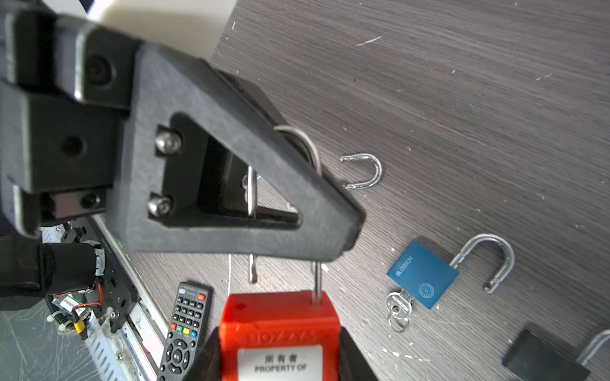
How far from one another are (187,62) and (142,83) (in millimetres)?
15

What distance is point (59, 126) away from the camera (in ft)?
0.226

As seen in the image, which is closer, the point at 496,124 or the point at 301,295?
the point at 301,295

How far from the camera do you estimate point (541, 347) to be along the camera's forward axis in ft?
0.572

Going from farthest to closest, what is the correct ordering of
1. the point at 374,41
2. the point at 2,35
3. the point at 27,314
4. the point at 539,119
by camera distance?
the point at 27,314
the point at 374,41
the point at 539,119
the point at 2,35

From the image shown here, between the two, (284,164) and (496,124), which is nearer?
(284,164)

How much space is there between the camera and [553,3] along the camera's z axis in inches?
8.50

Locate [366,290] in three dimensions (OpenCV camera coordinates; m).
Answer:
(0.052, 0.082, 0.222)

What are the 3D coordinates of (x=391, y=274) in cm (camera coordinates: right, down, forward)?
(6.7, 6.3, 20.6)

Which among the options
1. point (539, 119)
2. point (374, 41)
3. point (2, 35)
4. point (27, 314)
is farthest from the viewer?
point (27, 314)

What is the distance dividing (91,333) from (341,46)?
0.475 meters

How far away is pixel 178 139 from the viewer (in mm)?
81

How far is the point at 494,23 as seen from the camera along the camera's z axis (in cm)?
22.7

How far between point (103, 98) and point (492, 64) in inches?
10.57

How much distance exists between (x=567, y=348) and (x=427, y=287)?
85 mm

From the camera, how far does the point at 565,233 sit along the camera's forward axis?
7.43 inches

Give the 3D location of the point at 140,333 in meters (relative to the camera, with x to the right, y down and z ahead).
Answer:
(-0.212, 0.172, 0.298)

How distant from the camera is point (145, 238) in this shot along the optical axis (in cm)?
8.6

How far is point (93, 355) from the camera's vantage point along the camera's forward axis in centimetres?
31.4

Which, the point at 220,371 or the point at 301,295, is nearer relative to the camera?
the point at 220,371

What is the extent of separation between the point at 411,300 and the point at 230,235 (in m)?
0.181

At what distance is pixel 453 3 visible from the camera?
0.241 m

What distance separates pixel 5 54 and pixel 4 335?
2.151 feet
